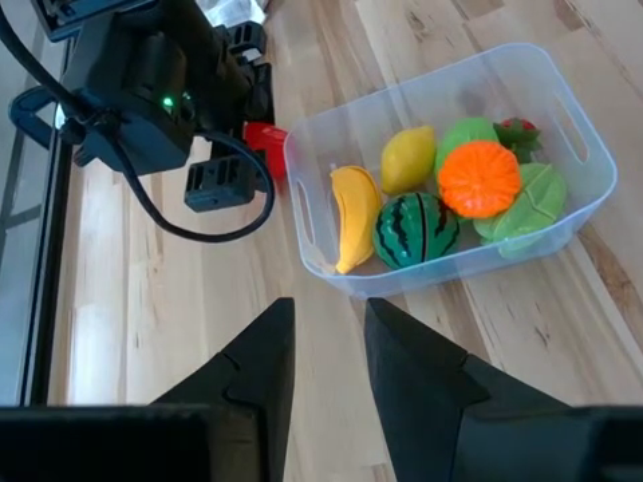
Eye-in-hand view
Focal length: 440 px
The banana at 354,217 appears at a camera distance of 339mm.
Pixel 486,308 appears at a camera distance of 325mm.
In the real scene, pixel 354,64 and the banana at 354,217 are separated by 219mm, point to point.
